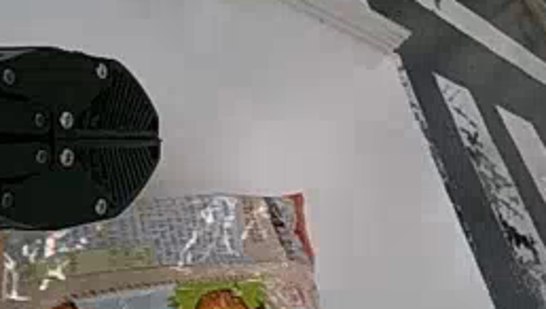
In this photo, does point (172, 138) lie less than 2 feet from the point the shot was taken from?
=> Yes
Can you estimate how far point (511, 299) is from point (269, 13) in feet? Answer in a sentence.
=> The distance is about 6 feet.
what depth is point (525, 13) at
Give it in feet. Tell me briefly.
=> Somewhere near 20 feet.
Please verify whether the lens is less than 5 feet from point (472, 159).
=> No
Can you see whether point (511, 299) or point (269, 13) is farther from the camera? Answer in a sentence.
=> I'd go with point (511, 299).
